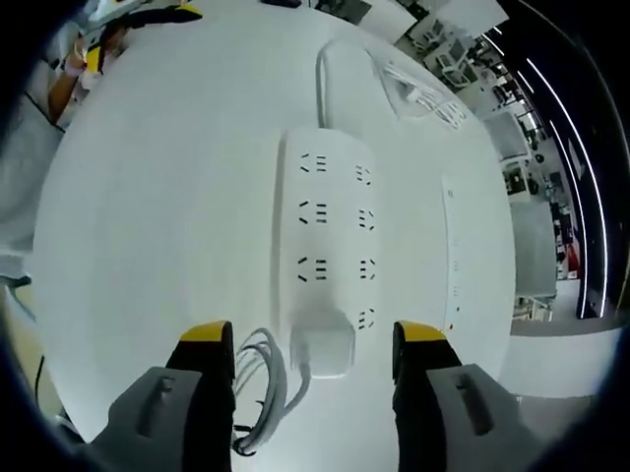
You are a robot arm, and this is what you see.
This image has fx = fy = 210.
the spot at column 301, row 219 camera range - 6.2 inches
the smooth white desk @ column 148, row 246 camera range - 5.0 inches
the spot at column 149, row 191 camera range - 5.2 inches
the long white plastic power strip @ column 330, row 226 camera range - 6.3 inches
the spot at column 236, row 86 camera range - 6.9 inches
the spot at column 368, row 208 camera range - 7.1 inches
